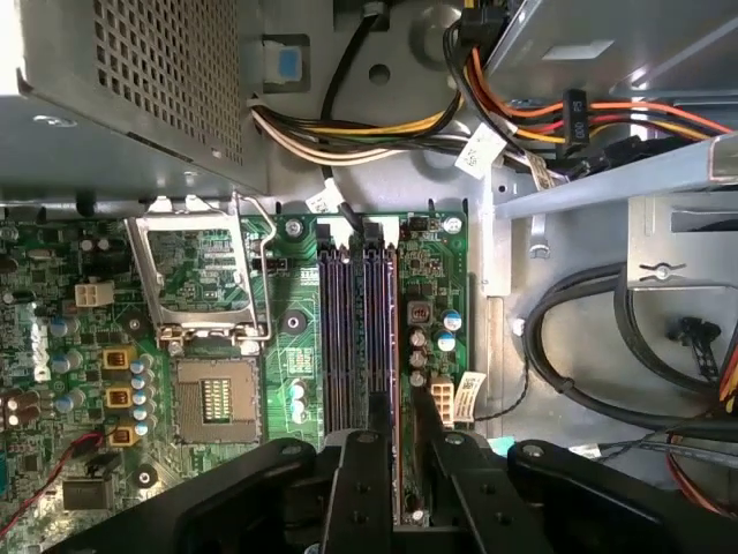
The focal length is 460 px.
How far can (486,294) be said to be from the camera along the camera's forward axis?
216 millimetres

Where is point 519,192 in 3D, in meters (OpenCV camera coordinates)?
(0.069, -0.042, 0.209)

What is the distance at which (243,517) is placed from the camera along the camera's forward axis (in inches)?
3.61

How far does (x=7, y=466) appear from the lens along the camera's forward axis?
0.715 ft

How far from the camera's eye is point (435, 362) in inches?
8.27

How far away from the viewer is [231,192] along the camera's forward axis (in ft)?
0.598

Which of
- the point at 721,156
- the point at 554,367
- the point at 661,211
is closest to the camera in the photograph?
the point at 721,156

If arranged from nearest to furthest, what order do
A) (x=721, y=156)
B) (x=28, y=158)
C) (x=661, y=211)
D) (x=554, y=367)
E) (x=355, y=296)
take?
(x=721, y=156)
(x=28, y=158)
(x=661, y=211)
(x=355, y=296)
(x=554, y=367)

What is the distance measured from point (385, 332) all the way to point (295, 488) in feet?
0.354

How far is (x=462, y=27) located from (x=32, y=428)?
0.836 feet

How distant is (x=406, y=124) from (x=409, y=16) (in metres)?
0.051

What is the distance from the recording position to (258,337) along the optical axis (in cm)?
20.7

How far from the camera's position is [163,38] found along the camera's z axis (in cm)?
10.9

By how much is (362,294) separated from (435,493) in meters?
0.111

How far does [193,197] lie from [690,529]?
175 millimetres

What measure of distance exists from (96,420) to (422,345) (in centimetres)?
15.9

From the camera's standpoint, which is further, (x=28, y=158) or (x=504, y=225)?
(x=504, y=225)

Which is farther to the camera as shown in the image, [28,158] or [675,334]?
[675,334]

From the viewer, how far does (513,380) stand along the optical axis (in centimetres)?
22.8

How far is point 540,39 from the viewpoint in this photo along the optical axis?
13.7cm

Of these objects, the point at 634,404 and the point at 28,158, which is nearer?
the point at 28,158

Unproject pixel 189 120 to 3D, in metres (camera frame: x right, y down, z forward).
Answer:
(-0.049, -0.044, 0.124)

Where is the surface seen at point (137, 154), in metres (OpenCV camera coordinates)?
(-0.056, -0.031, 0.109)
